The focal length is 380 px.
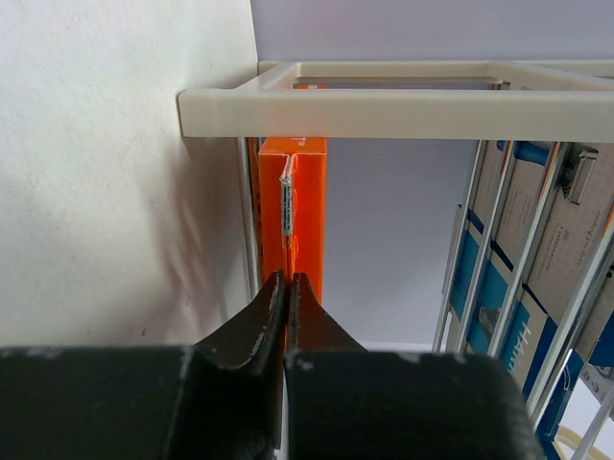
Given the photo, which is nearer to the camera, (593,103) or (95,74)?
(95,74)

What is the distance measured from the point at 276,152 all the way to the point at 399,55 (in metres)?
0.22

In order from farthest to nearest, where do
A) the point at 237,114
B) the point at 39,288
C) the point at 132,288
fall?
the point at 237,114 > the point at 132,288 > the point at 39,288

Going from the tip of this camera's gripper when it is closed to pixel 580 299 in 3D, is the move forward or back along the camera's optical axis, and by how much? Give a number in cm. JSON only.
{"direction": "forward", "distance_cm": 3.3}

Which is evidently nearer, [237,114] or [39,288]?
[39,288]

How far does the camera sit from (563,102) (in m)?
0.14

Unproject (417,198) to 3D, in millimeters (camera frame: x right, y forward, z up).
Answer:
(127, 424, 40)

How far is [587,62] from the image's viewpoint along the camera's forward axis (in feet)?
0.93

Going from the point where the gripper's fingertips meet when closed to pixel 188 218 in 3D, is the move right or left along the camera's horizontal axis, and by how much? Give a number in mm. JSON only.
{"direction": "left", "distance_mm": 45}

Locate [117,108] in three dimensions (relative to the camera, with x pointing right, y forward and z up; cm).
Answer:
(-5.4, 10.7, 3.6)

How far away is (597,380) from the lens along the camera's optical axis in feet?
1.31

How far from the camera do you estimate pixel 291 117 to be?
145 mm

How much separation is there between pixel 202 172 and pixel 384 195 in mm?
282

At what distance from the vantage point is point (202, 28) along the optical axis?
17.3 cm

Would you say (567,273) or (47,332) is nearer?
(47,332)

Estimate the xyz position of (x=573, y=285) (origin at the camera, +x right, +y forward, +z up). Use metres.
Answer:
(0.142, 0.197, -0.027)

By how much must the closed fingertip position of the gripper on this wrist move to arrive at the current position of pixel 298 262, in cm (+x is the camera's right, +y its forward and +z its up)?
(0.2, 0.3, 0.6)

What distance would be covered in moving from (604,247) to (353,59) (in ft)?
0.73

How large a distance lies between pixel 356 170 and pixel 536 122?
0.26m

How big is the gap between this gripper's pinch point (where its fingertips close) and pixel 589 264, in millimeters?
140

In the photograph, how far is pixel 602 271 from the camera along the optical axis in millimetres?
174

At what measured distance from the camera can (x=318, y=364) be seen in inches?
1.26

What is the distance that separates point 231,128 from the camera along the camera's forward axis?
14.9cm

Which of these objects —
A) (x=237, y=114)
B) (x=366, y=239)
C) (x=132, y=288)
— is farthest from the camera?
(x=366, y=239)

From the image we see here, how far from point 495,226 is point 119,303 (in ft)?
0.90

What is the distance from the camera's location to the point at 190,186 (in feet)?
0.54

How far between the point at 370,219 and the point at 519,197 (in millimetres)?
211
